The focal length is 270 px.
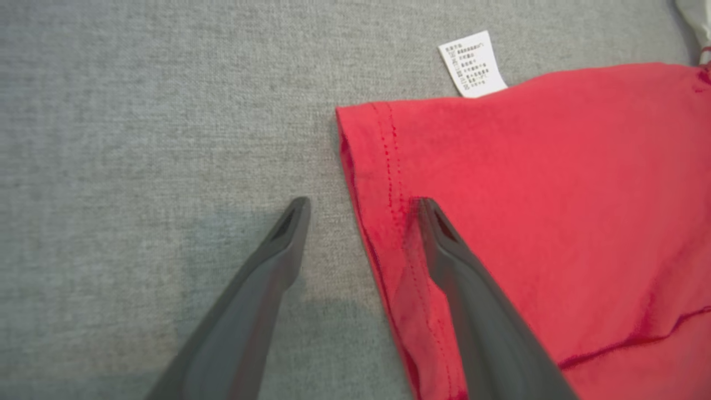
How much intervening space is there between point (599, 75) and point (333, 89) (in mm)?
146

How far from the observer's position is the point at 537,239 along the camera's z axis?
0.119 metres

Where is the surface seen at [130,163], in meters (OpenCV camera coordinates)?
(-0.074, -0.008, 0.085)

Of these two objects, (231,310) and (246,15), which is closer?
(231,310)

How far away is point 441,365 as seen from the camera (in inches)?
4.00

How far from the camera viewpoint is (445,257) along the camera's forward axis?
0.077 meters

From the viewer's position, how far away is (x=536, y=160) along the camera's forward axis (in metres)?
0.123

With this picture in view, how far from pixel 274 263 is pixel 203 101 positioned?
0.204ft

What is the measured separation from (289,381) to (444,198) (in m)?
0.089

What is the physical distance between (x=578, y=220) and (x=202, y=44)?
17.8cm

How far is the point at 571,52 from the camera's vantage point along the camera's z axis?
14.2 cm

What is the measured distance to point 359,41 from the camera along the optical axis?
11.0 cm

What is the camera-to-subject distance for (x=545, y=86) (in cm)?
12.9

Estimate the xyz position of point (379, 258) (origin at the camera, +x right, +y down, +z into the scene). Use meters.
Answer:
(0.008, 0.026, 0.101)

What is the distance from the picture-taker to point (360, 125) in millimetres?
101

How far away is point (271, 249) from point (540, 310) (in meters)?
0.117

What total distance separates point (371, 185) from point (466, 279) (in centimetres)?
4.6

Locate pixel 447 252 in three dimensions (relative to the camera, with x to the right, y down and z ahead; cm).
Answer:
(2.6, 1.9, 7.7)

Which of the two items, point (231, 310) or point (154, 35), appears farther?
point (154, 35)

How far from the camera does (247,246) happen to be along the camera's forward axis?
9.1 cm

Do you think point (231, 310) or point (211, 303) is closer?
point (231, 310)
